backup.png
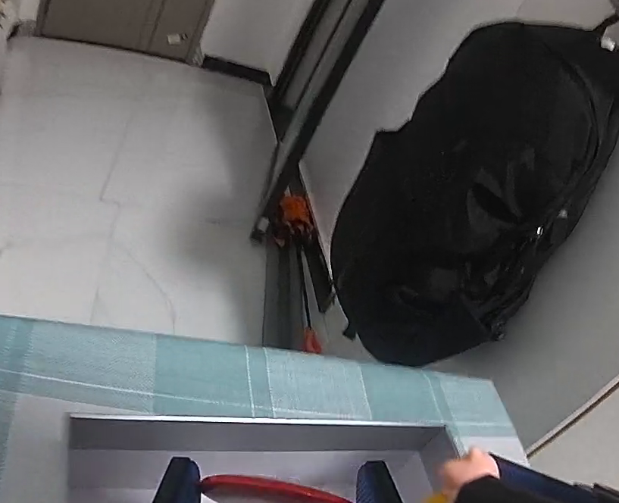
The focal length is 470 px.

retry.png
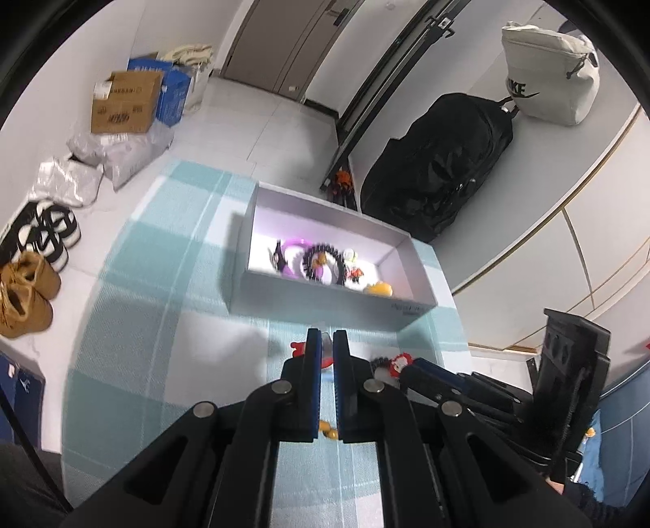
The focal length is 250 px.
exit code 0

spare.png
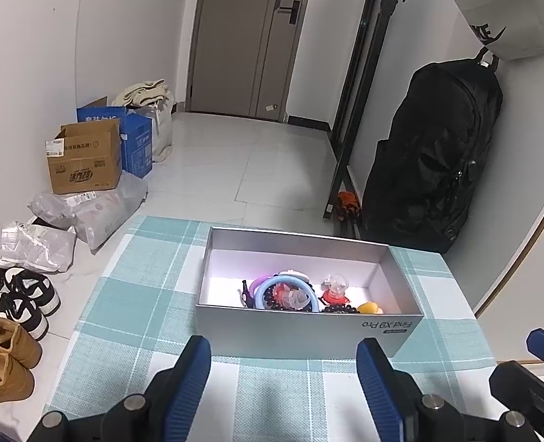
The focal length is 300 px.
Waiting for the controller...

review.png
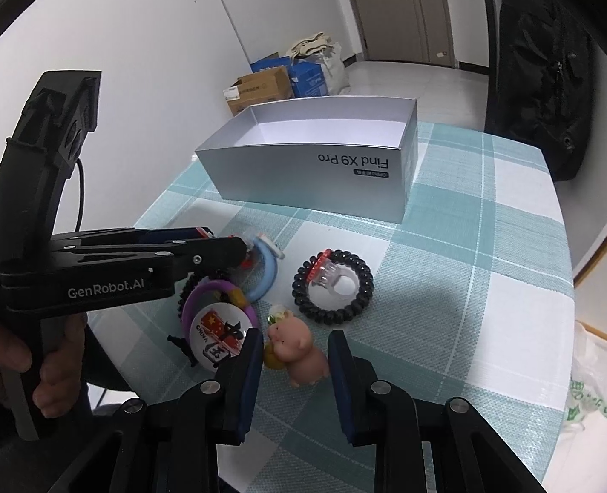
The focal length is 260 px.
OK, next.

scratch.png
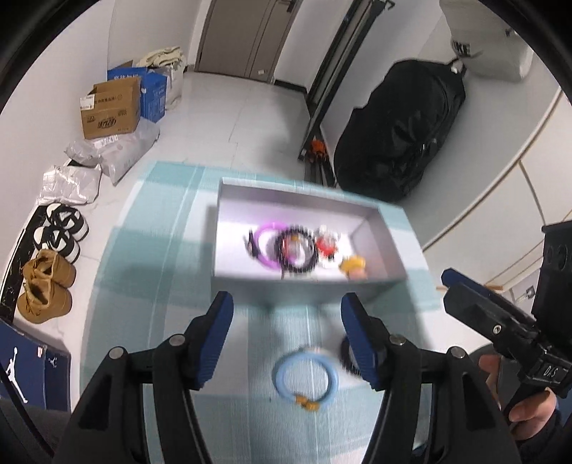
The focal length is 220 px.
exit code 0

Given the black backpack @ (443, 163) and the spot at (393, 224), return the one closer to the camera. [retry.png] the black backpack @ (443, 163)
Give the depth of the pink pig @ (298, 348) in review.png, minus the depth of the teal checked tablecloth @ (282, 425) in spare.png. -7.6 cm
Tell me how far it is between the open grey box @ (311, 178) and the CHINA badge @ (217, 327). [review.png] 12.0 cm
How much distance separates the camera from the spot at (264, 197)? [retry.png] 21.4 cm
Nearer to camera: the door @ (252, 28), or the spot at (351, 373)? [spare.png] the spot at (351, 373)
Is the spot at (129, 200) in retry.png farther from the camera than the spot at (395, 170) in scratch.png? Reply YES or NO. YES
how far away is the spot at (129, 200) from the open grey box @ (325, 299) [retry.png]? 84.6 cm
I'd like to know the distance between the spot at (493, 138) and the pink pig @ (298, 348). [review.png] 30.5 cm
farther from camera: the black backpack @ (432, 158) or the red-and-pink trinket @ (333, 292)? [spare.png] the black backpack
